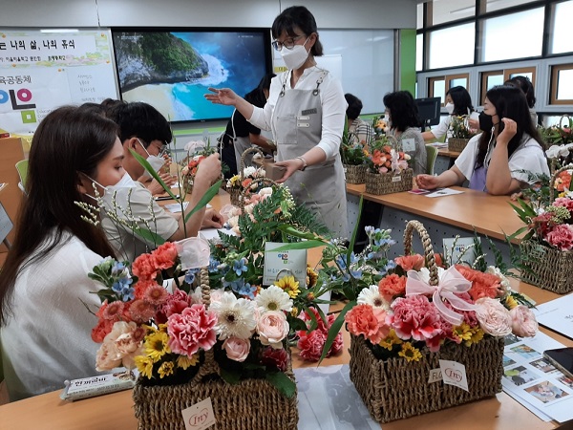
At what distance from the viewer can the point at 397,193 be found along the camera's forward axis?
10.2ft

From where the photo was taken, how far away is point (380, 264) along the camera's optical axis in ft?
3.52

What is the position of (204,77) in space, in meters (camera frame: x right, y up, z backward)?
(-1.10, 1.85, -5.91)

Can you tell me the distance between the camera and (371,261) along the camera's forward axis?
109 centimetres

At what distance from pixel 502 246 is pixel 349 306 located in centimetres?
137

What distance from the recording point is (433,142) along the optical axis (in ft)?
19.8

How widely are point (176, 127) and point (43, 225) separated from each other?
494 cm

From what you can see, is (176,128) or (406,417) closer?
(406,417)

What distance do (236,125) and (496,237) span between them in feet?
8.88

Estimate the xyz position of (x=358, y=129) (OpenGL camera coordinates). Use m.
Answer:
(0.74, 0.88, -4.49)

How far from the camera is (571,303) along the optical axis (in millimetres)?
1416

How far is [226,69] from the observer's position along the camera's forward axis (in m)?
6.03

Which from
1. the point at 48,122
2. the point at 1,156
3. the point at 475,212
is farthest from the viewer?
the point at 1,156

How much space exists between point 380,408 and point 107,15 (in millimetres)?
5650

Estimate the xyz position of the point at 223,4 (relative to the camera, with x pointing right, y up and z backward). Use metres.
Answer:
(-0.83, 2.79, -5.80)

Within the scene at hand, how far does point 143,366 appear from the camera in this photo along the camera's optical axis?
0.80m

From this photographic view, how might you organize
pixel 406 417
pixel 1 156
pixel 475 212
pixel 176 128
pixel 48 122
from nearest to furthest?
pixel 406 417 → pixel 48 122 → pixel 475 212 → pixel 1 156 → pixel 176 128

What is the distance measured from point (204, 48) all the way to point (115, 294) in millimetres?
5594

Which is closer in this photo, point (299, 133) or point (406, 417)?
point (406, 417)

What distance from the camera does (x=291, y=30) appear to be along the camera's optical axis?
7.93ft

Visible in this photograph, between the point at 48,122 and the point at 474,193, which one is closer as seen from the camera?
the point at 48,122

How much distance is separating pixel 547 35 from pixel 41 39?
641 cm

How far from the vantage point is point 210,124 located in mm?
6129
